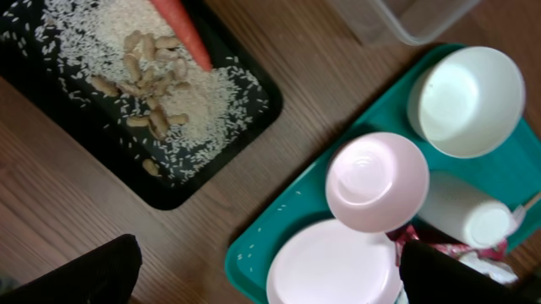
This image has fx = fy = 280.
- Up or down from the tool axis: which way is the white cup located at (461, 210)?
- Down.
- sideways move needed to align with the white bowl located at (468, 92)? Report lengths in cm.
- 24.4 cm right.
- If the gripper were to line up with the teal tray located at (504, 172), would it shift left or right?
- Right.
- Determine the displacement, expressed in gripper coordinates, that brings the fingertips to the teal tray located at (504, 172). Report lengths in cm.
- 32.1 cm right, 11.7 cm down, 25.5 cm forward.
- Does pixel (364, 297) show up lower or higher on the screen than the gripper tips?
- Lower.
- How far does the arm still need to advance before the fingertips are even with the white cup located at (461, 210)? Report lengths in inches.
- 6.6 in.
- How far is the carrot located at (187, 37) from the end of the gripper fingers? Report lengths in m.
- 0.252 m.
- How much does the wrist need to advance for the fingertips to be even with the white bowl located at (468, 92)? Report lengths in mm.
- 265 mm.
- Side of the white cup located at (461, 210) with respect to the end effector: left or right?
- Right.
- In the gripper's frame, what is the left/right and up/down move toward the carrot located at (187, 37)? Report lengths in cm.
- 8.6 cm left, 5.5 cm up.
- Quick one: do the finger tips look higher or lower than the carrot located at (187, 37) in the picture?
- Lower.
